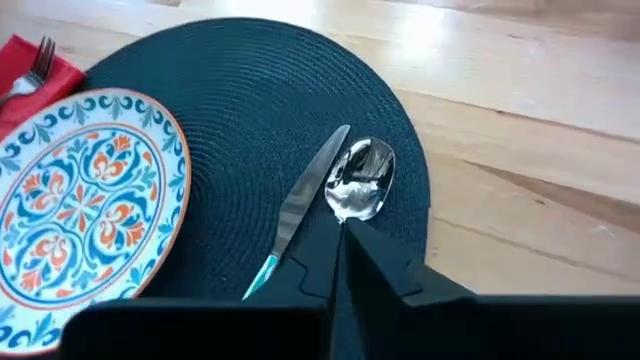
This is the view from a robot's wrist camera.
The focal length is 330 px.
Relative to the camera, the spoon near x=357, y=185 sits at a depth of 21 cm.
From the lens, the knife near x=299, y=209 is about 23 cm away.
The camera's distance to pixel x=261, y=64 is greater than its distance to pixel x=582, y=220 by 9 cm.
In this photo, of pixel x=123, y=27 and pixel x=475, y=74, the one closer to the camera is pixel x=475, y=74.
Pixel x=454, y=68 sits 26 cm from the camera.
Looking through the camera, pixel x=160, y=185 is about 25 cm away.
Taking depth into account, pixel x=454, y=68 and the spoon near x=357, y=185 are 13 cm apart.
